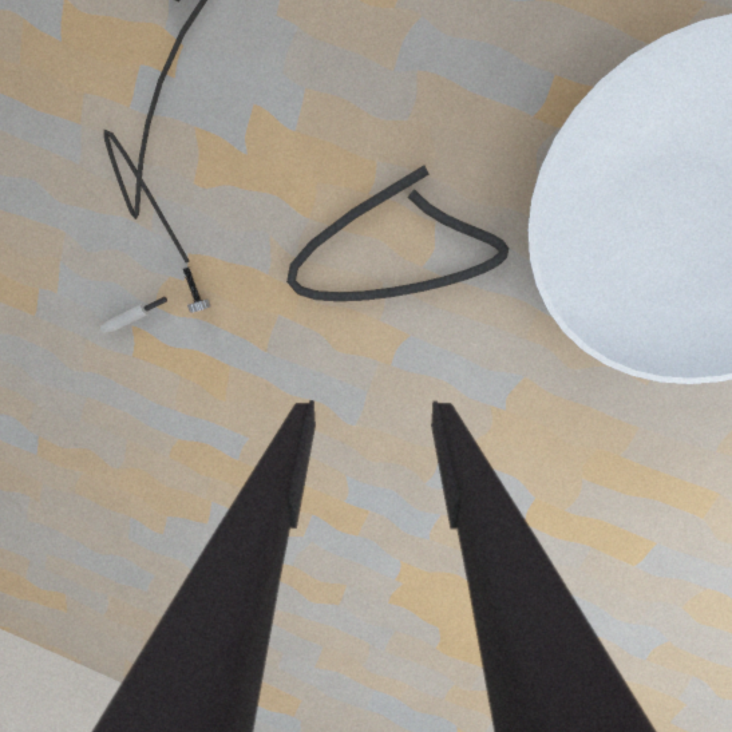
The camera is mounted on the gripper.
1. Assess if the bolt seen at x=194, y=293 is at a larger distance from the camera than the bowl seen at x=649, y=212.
yes
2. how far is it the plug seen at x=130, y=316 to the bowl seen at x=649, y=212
roughly 0.326 m
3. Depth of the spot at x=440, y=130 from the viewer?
roughly 0.274 m
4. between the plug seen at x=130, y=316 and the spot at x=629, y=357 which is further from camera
the plug seen at x=130, y=316
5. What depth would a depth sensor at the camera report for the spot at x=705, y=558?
roughly 0.325 m
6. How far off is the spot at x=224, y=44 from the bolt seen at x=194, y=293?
roughly 0.146 m
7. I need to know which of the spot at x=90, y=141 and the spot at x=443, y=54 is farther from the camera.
the spot at x=90, y=141
